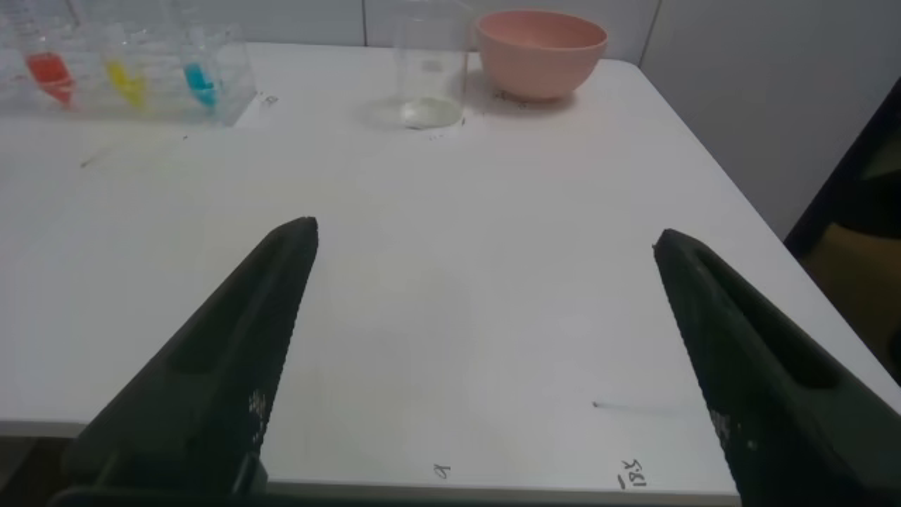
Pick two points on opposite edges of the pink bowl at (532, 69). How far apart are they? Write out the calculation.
Physical size: about 12.7 cm
Edges: (480, 55), (601, 55)
Apparent size = 601 - 480 = 121 px
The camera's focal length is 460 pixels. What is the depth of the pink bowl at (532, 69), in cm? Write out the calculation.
Depth = focal length * physical size / apparent size = 460 * 12.7 / 121 = 48.3 cm
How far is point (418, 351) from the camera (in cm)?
26.7
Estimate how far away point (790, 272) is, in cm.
33.3
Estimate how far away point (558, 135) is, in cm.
47.0
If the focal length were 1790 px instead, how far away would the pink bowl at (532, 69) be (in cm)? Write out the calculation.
Depth = focal length * physical size / apparent size = 1790 * 12.7 / 121 = 187.9 cm
